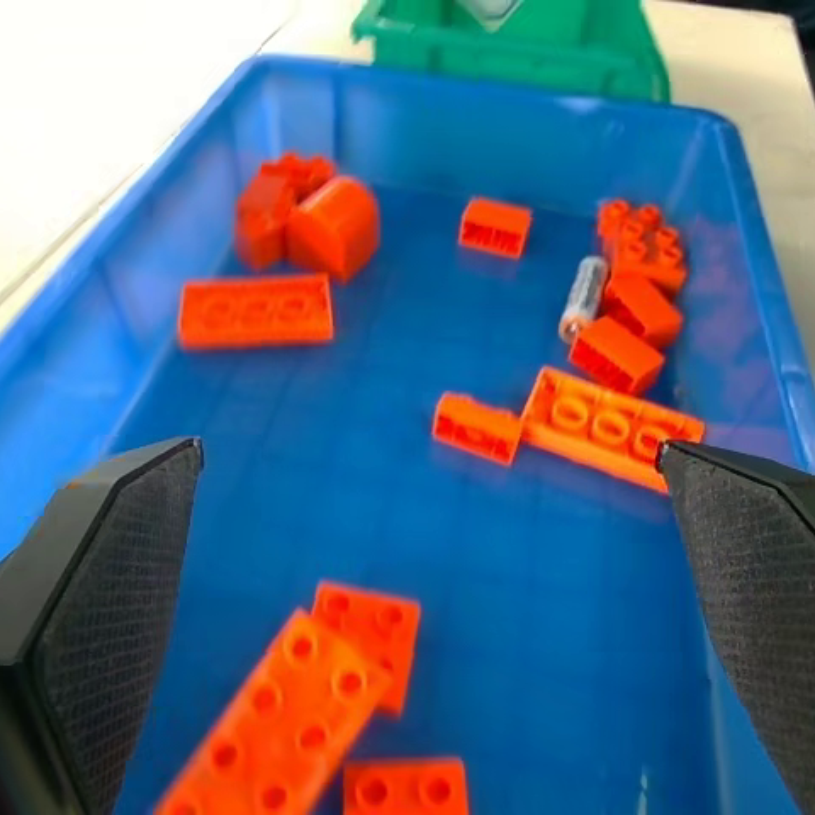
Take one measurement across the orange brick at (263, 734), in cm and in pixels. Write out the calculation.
Real span: about 3.0 cm
Endpoints: (227, 709), (328, 781)
Span in the image = sqrt((328 - 227)^2 + (781 - 709)^2) = 124 px
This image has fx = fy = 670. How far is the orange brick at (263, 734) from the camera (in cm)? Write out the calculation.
Depth = focal length * real span / span in the image = 670 * 3.0 / 124 = 16.2 cm
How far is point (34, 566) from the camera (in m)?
0.063
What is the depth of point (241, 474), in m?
0.230
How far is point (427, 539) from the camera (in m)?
0.215
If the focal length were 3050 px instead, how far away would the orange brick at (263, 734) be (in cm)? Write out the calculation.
Depth = focal length * real span / span in the image = 3050 * 3.0 / 124 = 73.8 cm
